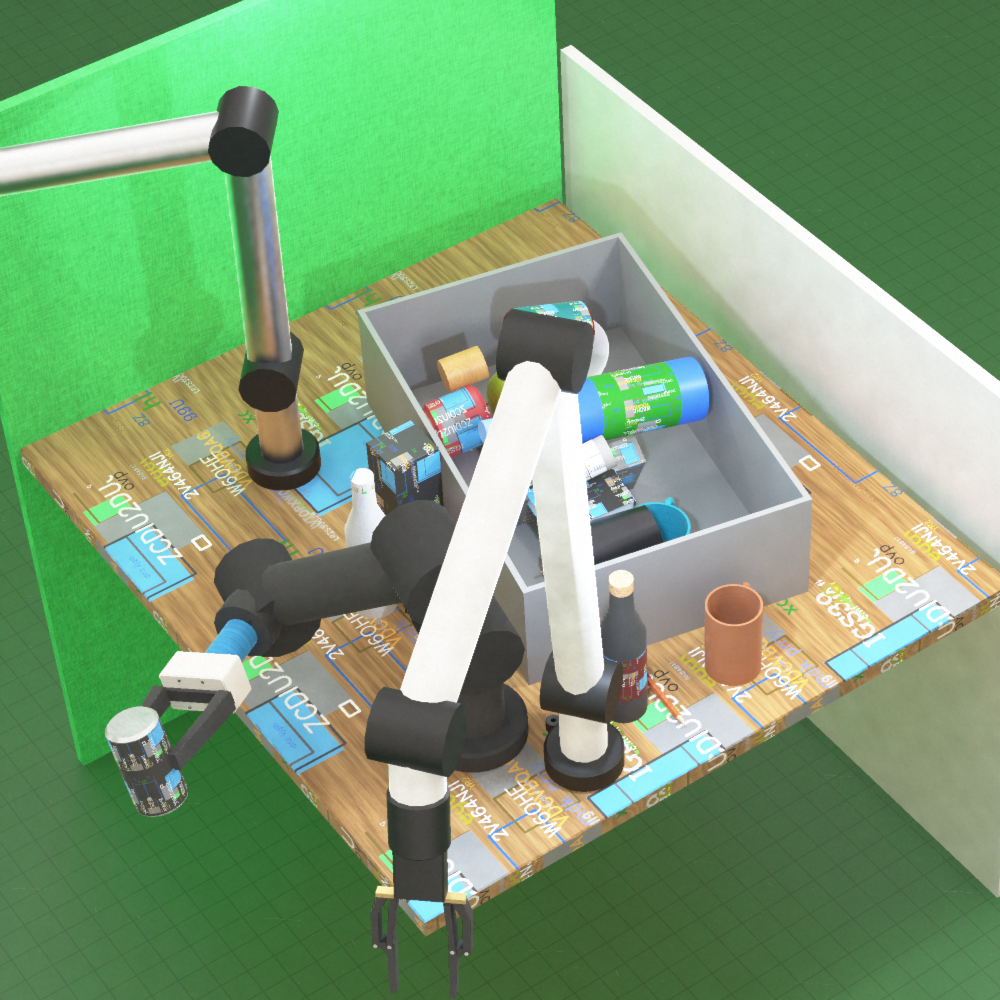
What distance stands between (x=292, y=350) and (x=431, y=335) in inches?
10.23

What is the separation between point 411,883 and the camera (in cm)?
297.0

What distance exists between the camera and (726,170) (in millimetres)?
4032

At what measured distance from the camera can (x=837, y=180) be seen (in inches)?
216.57

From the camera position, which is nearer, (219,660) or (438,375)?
(219,660)

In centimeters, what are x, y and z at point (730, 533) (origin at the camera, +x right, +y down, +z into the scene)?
(29.3, 4.3, 364.7)

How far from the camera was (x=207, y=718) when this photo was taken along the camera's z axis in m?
3.424

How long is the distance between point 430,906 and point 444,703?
0.625 meters

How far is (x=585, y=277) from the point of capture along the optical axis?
4.090 meters

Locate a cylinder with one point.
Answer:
[463,369]

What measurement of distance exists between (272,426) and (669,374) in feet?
1.791

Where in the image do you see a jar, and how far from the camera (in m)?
(458, 419), 3.925 m

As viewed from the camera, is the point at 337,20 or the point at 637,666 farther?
the point at 337,20

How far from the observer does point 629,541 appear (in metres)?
3.669

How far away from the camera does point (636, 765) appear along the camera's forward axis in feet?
11.750

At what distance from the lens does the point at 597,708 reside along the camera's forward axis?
11.320ft

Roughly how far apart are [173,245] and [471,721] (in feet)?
2.885

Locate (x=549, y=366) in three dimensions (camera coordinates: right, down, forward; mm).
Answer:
(51, -139, 2980)
